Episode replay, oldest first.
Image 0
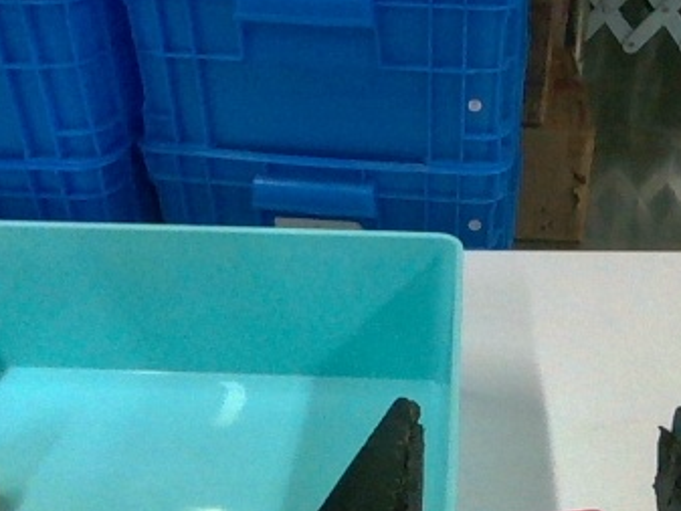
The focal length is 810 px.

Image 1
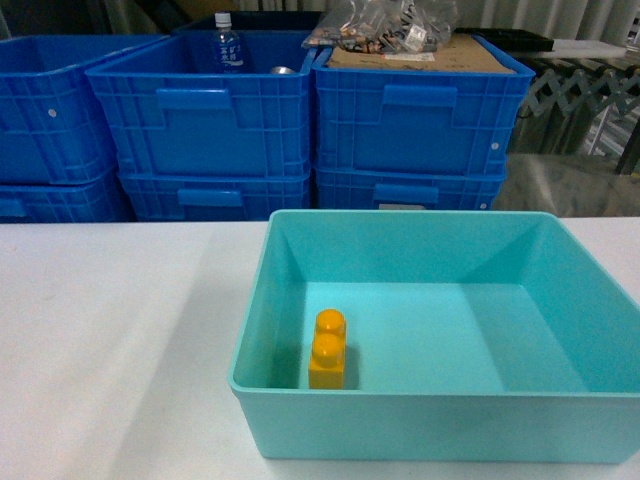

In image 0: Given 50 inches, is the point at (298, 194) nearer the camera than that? Yes.
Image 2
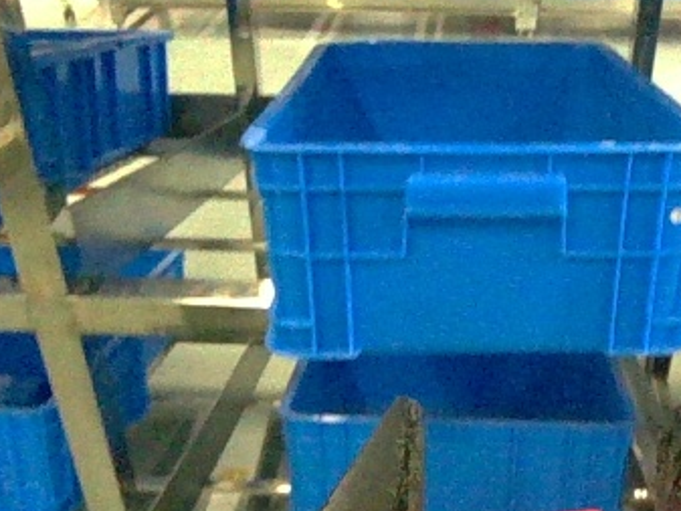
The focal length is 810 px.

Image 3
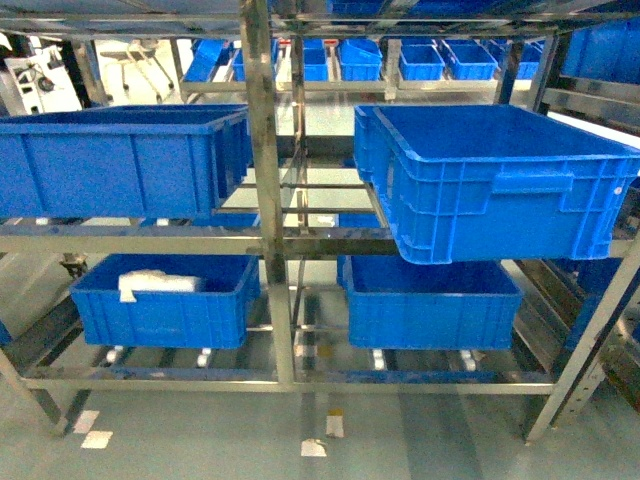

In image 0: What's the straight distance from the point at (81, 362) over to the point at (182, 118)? Around 9.7 inches.
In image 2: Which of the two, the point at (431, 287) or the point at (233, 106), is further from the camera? The point at (233, 106).
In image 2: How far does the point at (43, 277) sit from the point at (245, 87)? Around 29.0 inches.
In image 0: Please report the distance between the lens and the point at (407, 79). Around 24.7 inches.
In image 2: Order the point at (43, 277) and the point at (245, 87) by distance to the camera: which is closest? The point at (43, 277).
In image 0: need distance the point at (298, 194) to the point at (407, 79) Around 5.2 inches.
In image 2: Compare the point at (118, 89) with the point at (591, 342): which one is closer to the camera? The point at (591, 342).
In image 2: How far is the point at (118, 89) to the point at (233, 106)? Around 9.3 inches.
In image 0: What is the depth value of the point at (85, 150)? Around 26.8 inches.
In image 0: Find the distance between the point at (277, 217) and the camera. Around 27.9 inches.
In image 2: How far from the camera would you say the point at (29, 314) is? Around 29.5 inches.
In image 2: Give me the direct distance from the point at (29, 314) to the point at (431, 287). Around 14.9 inches.
